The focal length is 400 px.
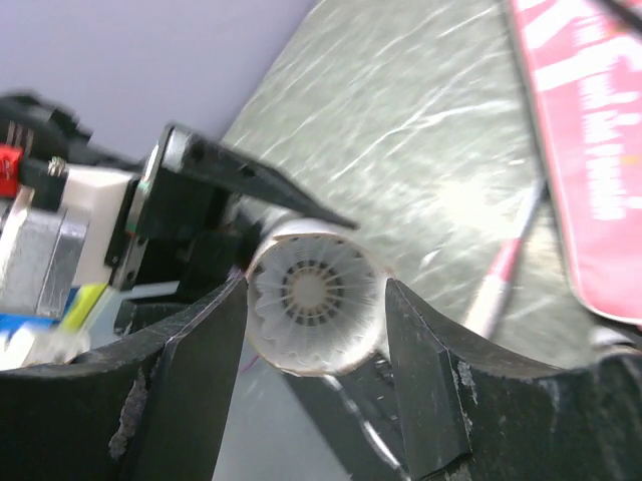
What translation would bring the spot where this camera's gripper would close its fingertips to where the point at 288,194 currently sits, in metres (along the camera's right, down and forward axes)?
(-0.019, -0.044, 0.085)

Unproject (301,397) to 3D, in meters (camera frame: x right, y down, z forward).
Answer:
(-0.034, 0.196, 0.485)

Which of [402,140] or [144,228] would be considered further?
[402,140]

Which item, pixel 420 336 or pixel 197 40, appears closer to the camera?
pixel 420 336

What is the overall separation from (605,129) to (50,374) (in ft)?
1.39

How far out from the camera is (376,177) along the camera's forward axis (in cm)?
52.3

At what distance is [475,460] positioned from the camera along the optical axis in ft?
0.21

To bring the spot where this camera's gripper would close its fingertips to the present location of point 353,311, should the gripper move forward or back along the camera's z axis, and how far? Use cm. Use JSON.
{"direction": "forward", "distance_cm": 3.6}

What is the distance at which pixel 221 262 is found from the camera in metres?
0.27

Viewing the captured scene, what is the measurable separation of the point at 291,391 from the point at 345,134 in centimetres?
36.3

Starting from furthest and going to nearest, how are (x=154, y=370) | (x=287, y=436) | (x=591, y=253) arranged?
(x=287, y=436)
(x=591, y=253)
(x=154, y=370)

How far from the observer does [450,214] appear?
447 millimetres

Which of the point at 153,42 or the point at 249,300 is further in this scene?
the point at 153,42

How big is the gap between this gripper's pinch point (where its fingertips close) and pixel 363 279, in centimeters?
3.9

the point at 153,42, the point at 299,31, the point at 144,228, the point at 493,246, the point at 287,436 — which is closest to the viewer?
the point at 144,228

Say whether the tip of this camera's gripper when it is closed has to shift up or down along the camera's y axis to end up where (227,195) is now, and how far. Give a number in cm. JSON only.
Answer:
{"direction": "up", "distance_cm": 4.7}

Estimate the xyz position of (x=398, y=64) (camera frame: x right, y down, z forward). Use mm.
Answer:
(100, -249, 562)

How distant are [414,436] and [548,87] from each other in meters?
0.42

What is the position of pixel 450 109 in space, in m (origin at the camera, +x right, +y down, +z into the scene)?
(0.152, -0.160, 0.488)

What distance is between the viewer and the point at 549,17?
0.42 metres

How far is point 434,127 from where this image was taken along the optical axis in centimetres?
49.5

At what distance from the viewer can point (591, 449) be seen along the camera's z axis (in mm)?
37

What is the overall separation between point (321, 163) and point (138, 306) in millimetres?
426

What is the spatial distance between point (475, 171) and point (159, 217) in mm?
355

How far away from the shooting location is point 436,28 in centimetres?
54.2

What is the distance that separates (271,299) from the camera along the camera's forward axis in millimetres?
180

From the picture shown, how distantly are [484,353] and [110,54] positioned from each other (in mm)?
740
